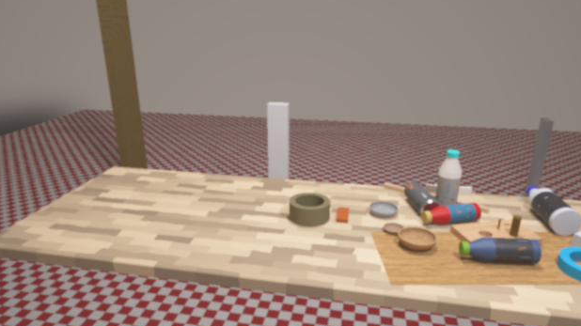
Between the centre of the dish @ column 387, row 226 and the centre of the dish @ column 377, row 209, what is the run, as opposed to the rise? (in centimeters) 9.7 cm.
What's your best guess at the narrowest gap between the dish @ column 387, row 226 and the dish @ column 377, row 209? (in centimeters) 3.4 cm.
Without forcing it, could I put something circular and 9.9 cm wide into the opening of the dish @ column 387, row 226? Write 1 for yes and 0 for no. 0
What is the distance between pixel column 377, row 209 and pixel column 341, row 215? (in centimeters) 11.5 cm.
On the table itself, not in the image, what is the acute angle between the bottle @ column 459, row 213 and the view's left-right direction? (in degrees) 14 deg.
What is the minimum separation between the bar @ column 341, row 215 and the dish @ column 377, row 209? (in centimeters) 5.3 cm.
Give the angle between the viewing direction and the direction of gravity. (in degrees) 71 deg.
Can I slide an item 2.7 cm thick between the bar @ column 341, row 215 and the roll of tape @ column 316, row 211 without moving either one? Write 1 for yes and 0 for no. 0
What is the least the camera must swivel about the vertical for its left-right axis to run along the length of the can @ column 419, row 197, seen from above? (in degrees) 85 deg.
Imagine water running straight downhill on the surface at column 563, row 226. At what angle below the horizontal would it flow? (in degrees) 90 deg.
